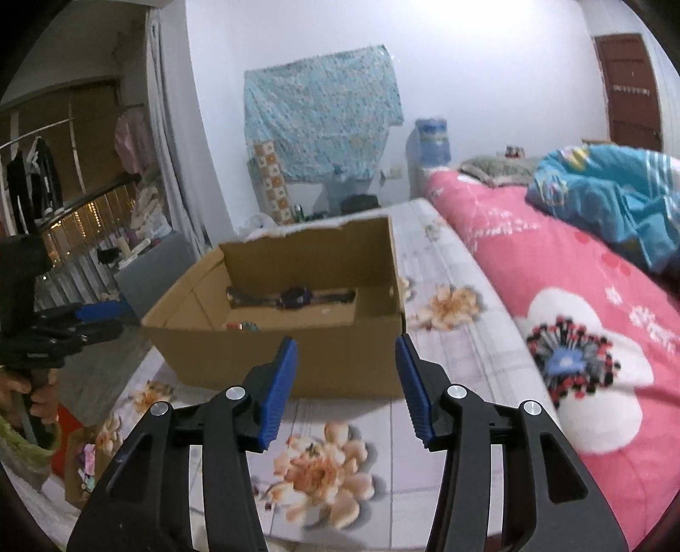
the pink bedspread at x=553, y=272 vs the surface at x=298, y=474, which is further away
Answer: The farther one is the pink bedspread at x=553, y=272.
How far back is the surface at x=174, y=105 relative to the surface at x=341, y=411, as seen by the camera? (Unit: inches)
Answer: It's 37.3 inches farther away.
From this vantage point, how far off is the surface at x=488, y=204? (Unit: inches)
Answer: It's roughly 20.2 inches from the lens.
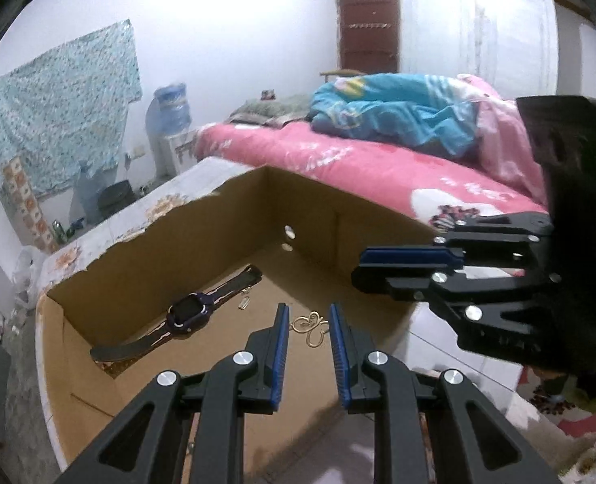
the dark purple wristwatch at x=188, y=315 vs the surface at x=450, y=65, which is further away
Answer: The farther one is the surface at x=450, y=65.
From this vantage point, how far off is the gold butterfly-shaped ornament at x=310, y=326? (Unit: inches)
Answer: It's roughly 8.8 inches from the lens.
